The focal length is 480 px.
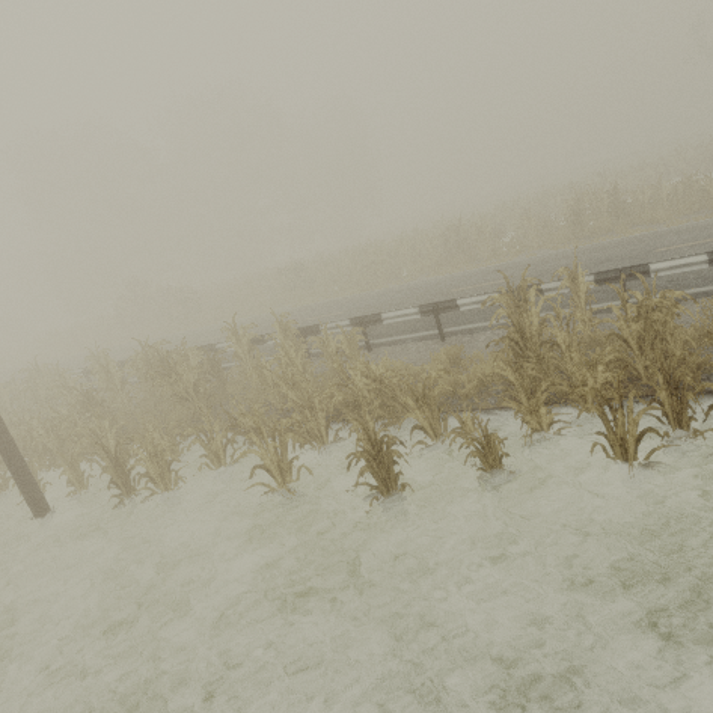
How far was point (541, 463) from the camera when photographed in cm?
731

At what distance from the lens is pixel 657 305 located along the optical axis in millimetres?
6662

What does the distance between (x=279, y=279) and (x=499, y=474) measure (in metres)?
23.4

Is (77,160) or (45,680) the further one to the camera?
(77,160)

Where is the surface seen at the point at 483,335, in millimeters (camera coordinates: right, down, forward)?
(2976, -536, 11074)

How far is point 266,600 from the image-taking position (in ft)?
21.9

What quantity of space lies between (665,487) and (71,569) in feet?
30.4

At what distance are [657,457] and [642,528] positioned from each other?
4.48 feet

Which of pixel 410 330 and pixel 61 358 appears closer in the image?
pixel 410 330

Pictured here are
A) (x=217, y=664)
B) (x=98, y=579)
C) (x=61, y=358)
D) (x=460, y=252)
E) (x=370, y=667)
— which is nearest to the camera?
(x=370, y=667)

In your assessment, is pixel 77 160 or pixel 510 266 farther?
pixel 77 160

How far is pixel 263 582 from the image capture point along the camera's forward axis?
7.02 m

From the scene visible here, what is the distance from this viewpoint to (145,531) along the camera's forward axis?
30.3 ft

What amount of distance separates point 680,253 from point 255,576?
462 inches

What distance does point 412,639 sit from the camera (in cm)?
537

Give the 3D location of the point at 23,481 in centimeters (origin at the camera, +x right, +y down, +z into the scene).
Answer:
(-629, 230, 988)

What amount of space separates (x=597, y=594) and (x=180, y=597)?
5475mm

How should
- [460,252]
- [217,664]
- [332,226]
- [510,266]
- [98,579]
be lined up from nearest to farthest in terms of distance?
1. [217,664]
2. [98,579]
3. [510,266]
4. [460,252]
5. [332,226]

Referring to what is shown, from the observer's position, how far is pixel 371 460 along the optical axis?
6.92m

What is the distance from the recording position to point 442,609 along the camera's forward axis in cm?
558
